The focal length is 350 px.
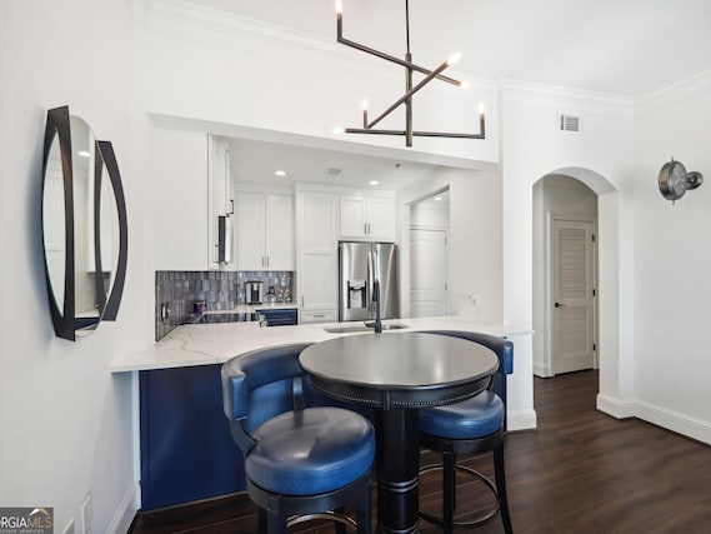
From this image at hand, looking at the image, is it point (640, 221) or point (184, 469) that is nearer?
point (184, 469)

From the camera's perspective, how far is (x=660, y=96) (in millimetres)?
2861

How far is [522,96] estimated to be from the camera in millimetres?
2825

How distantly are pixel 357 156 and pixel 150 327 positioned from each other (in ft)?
8.20

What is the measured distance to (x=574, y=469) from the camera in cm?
221

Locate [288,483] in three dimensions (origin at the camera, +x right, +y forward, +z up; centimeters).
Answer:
(-21, 110, -68)

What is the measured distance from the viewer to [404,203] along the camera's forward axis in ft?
16.6

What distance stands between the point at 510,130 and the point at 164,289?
293cm

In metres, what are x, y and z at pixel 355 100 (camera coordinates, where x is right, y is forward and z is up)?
(0.01, 2.42, 1.16)

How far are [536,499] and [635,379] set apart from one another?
1.93 metres

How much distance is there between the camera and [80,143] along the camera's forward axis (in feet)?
4.20

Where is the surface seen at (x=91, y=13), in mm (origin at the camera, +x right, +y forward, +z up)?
(-1056, 1460, 1022)

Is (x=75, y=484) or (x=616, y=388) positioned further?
(x=616, y=388)

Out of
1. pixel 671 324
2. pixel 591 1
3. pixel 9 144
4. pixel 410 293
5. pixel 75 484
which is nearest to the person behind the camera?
pixel 9 144

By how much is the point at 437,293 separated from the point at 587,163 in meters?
3.01

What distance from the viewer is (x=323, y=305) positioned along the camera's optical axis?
4.94 meters

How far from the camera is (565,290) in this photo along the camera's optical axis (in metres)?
4.27

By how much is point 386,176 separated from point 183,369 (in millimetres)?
3284

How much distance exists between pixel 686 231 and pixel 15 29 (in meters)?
3.99

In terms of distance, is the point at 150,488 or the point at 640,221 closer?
the point at 150,488

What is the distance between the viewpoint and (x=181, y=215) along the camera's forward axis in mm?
2196

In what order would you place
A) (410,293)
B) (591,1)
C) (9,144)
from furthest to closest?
(410,293), (591,1), (9,144)

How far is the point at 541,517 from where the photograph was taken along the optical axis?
1775mm
